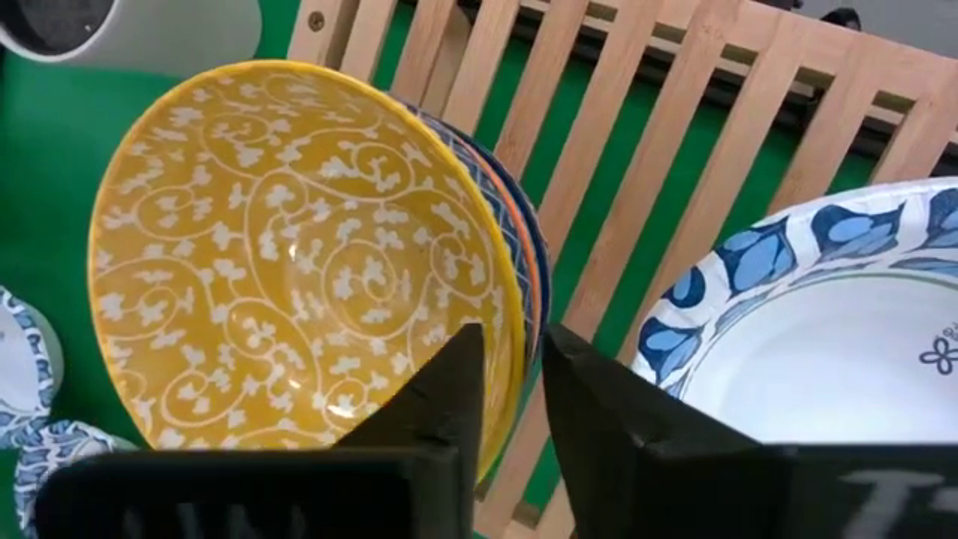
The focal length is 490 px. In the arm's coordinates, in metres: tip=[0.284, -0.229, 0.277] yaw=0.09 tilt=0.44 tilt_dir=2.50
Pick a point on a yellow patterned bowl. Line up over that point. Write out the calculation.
Yellow patterned bowl: pixel (300, 270)
Where the gripper would land: (525, 355)
Gap right in the image ≈ -0.086 m
Gap up in the image ≈ 0.015 m
Image right, in the arm's axes = (cos(yaw), sin(yaw)) = (cos(0.09), sin(0.09)) = (0.996, 0.090)
Image up, in the arm's axes = (-sin(yaw), cos(yaw)) = (-0.090, 0.996)
Move = gap right × image right + gap up × image up = -0.086 × (0.996, 0.090) + 0.015 × (-0.090, 0.996) = (-0.087, 0.007) m
Target = tip + move = (0.284, -0.229) + (-0.087, 0.007) = (0.197, -0.222) m
Length of the move = √((-0.087)² + 0.007²) = 0.087 m
Lined up to begin with (within 0.02 m)? 0.087 ≥ 0.02, so no
